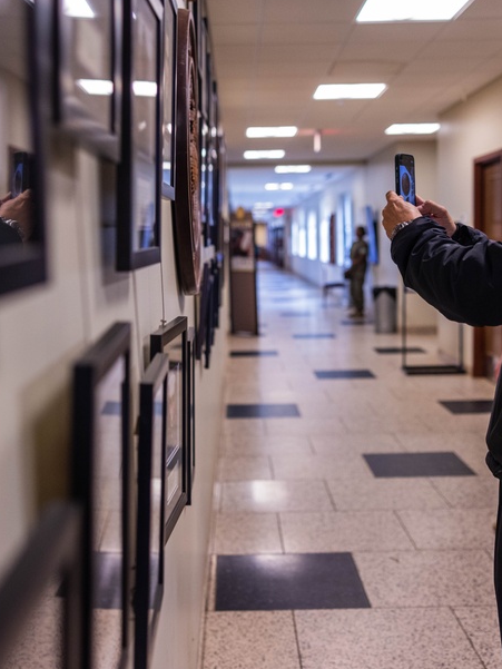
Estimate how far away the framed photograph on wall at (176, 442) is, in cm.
133.1
